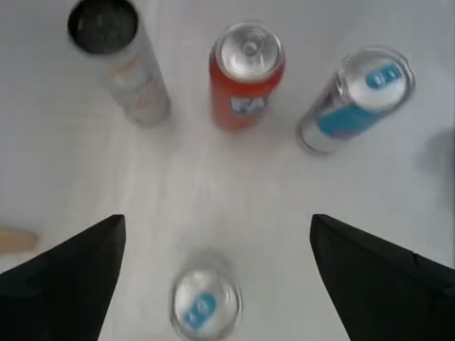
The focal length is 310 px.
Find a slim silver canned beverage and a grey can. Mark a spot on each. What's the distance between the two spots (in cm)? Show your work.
Slim silver canned beverage: at (368, 90), depth ≈ 22.0 cm
Grey can: at (206, 299), depth ≈ 20.4 cm
Offset across the image ≈ 18.7 cm
Depth offset = 22.0 - 20.4 = 1.6 cm
Total distance = sqrt(offset across the image^2 + depth offset^2) = sqrt(18.7^2 + 1.6^2) = 18.8 cm
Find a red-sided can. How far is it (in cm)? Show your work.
Location: (247, 56)
Edges: (210, 76), (282, 76)
Span in the image = 282 - 210 = 72 px
Physical span ≈ 5.7 cm
Distance from the camera = focal length * physical span / span in the image = 310 * 5.7 / 72 = 24.5 cm
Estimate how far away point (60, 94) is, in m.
0.386
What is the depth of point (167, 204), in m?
0.352
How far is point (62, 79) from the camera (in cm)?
38.9
